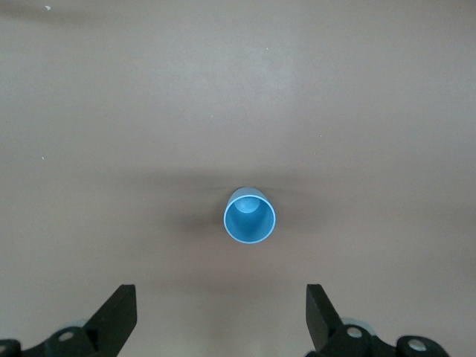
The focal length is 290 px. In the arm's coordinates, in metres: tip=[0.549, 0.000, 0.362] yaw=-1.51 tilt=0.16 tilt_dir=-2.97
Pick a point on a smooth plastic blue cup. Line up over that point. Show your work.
Smooth plastic blue cup: at (250, 216)
Where the gripper would land: (230, 166)
Error right in the picture ≈ 0.034 m
Error up in the picture ≈ -0.092 m
Picture right, in the arm's axes = (cos(yaw), sin(yaw)) = (cos(-1.51), sin(-1.51)) = (0.061, -0.998)
Picture up, in the arm's axes = (-sin(yaw), cos(yaw)) = (0.998, 0.061)
Move = error right × picture right + error up × picture up = 0.034 × (0.061, -0.998) + (-0.092) × (0.998, 0.061) = (-0.090, -0.040) m
Target = tip + move = (0.549, 0.000) + (-0.090, -0.040) = (0.459, -0.040) m
Length of the move = √((-0.090)² + (-0.040)²) = 0.098 m
Already lined up (within 0.02 m)? 0.098 ≥ 0.02, so no
